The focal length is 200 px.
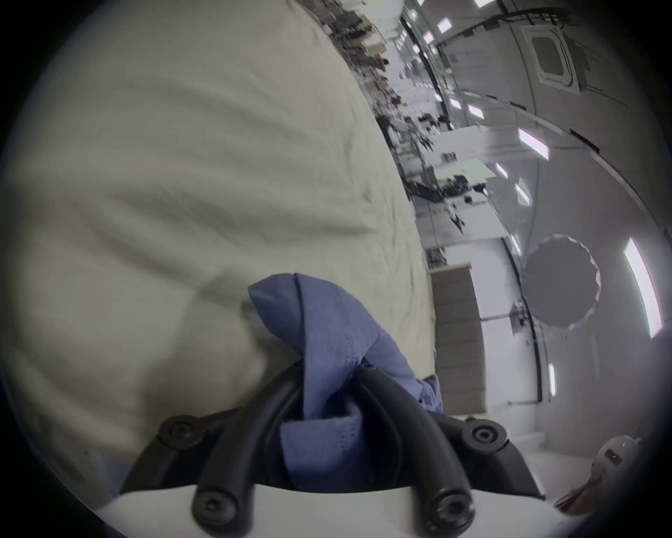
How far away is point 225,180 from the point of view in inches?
3.50

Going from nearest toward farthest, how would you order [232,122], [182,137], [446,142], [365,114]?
[182,137] < [232,122] < [365,114] < [446,142]

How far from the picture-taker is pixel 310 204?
0.158 m

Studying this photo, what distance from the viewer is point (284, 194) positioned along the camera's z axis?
0.427 feet

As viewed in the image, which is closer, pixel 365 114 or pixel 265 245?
pixel 265 245

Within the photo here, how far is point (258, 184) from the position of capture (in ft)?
0.360

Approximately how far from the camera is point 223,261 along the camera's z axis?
0.287 feet

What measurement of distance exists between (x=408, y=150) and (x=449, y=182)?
169.4cm

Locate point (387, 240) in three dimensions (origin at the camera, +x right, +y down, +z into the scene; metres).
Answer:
(0.103, -0.059, 0.384)

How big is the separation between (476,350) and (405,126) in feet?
13.162

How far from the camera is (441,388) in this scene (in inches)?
39.48

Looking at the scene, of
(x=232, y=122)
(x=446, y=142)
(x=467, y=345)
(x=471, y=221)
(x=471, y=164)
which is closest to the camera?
(x=232, y=122)

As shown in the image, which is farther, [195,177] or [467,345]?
[467,345]

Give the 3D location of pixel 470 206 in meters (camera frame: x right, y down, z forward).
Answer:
(2.582, -1.218, 3.121)

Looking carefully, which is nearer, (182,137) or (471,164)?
(182,137)

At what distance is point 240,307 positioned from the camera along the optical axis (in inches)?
3.58

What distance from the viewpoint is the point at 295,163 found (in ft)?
0.482

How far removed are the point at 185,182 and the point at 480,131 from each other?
23.463 ft

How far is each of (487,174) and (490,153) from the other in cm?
284.0

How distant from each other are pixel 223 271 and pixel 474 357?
1445 millimetres

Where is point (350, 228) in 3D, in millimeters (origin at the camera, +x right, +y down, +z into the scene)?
(16, -47, 223)

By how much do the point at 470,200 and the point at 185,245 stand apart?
307.3 centimetres

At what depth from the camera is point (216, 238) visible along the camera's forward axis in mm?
85
